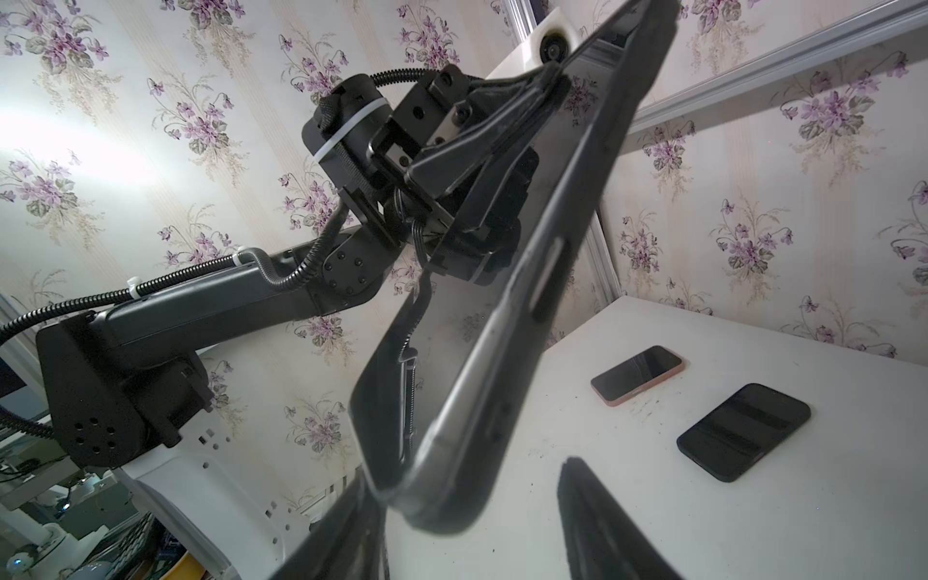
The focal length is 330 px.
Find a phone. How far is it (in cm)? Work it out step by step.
Pixel: (759, 415)
Edge pixels: (698, 465), (785, 394)
Size in pixels = √((785 − 698)² + (465 − 394)²) = 112 px
Physical size ≈ 15.2 cm
Distance from the camera = focal length × physical size ÷ size in pixels = 330 × 15.2 ÷ 112 = 44.8 cm
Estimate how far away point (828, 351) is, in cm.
47.0
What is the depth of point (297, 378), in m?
0.67
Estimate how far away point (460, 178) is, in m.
0.16
